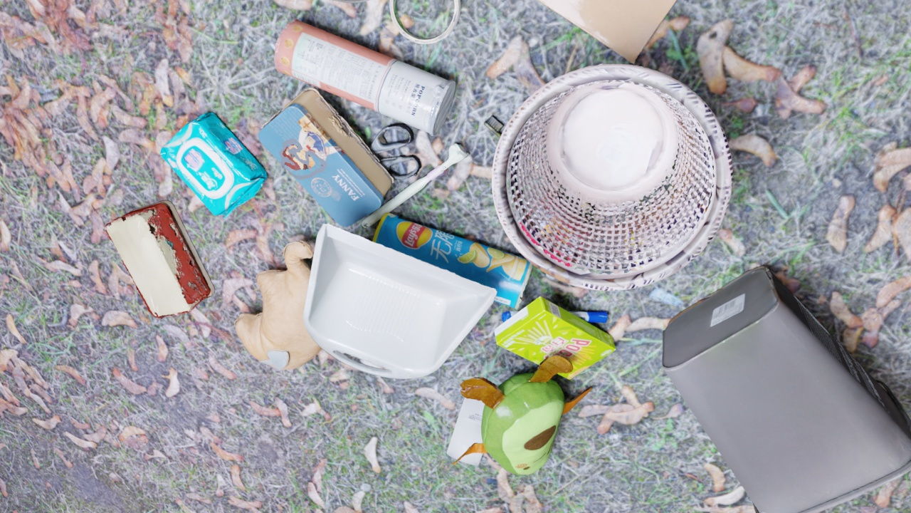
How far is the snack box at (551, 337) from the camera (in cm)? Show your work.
Edges: (494, 332), (615, 349)
True size parallel to the image plane ≈ 16.3 cm
Size in the image = √((615 - 494)² + (349 - 332)²) = 122 px
Focal length ≈ 650 px
Depth = focal length · true size / size in the image = 650 · 16.3 / 122 = 86.8 cm
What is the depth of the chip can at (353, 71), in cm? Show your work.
Edges: (277, 40), (449, 111)
True size parallel to the image plane ≈ 22.9 cm
Size in the image = √((449 - 277)² + (111 - 40)²) = 186 px
Depth = focal length · true size / size in the image = 650 · 22.9 / 186 = 80.0 cm
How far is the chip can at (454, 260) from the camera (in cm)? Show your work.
Edges: (374, 233), (526, 285)
True size parallel to the image plane ≈ 21.6 cm
Size in the image = √((526 - 374)² + (285 - 233)²) = 161 px
Depth = focal length · true size / size in the image = 650 · 21.6 / 161 = 87.2 cm
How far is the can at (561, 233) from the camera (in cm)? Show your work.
Edges: (507, 193), (600, 247)
True size parallel to the image plane ≈ 13.6 cm
Size in the image = √((600 - 507)² + (247 - 193)²) = 108 px
Depth = focal length · true size / size in the image = 650 · 13.6 / 108 = 81.9 cm
